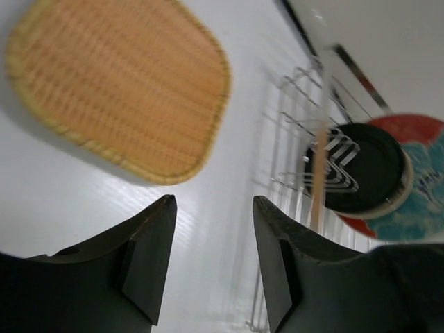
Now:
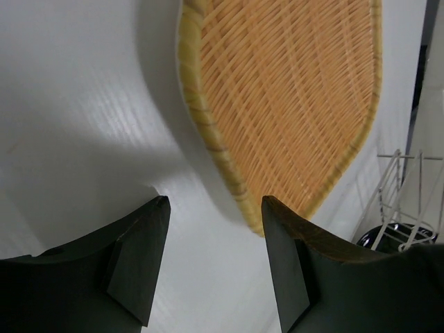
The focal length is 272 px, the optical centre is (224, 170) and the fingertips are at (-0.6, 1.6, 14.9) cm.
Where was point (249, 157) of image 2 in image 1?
[121, 139]
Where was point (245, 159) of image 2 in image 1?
[119, 141]
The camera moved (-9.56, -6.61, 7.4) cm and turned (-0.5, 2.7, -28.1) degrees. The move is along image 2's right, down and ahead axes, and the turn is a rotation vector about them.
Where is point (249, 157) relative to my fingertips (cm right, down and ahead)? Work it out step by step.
In image 1: (121, 139)
Lens distortion: small
Corrected for the turn = (121, 139) rotated by (0.5, -2.7, 28.1) degrees = (134, 87)
Disparity in x = 134 - 249 = -115 px
Pixels from centre = 134 - 224 = -90 px
Depth = (focal length × move right - pixels from centre × move ahead) / disparity = (272 × (-9.56) - (-90) × 7.4) / (-115) = (-2600.32 - (-666)) / (-115) = -1934.32 / (-115) = 16.8 cm
Right of the camera = (x - centre x) × depth / focal length = (249 - 224) × 16.8 / 272 = 1.5 cm
Down from the camera = (y - centre y) × depth / focal length = (157 - 170) × 16.8 / 272 = -0.8 cm
From the fingertips = (right, down, depth) - fingertips = (1.5, -0.8, 16.8) - (-0.6, 1.6, 14.9) = (2.1, -2.4, 1.9) cm
Between the fingers? no
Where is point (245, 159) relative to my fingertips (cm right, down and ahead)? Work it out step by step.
In image 1: (119, 141)
Lens distortion: small
Corrected for the turn = (119, 141) rotated by (0.5, -2.7, 28.1) degrees = (132, 88)
Disparity in x = 132 - 245 = -113 px
Pixels from centre = 132 - 224 = -92 px
Depth = (focal length × move right - pixels from centre × move ahead) / disparity = (272 × (-9.56) - (-92) × 7.4) / (-113) = (-2600.32 - (-680.8)) / (-113) = -1919.52 / (-113) = 17.0 cm
Right of the camera = (x - centre x) × depth / focal length = (245 - 224) × 17.0 / 272 = 1.3 cm
Down from the camera = (y - centre y) × depth / focal length = (159 - 170) × 17.0 / 272 = -0.7 cm
From the fingertips = (right, down, depth) - fingertips = (1.3, -0.7, 17.0) - (-0.6, 1.6, 14.9) = (1.9, -2.3, 2.1) cm
Between the fingers? no
